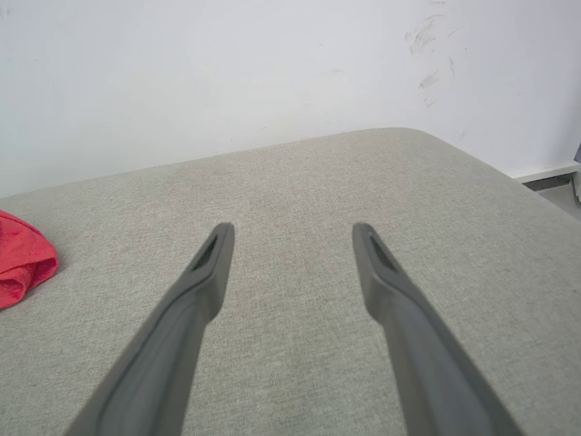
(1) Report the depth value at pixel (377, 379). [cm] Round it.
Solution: 18 cm
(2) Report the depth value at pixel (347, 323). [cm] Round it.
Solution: 20 cm
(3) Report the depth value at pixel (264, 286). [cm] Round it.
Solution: 23 cm
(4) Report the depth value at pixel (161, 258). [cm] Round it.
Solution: 26 cm
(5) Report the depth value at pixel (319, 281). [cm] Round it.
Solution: 23 cm
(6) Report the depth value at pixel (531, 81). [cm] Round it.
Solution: 68 cm
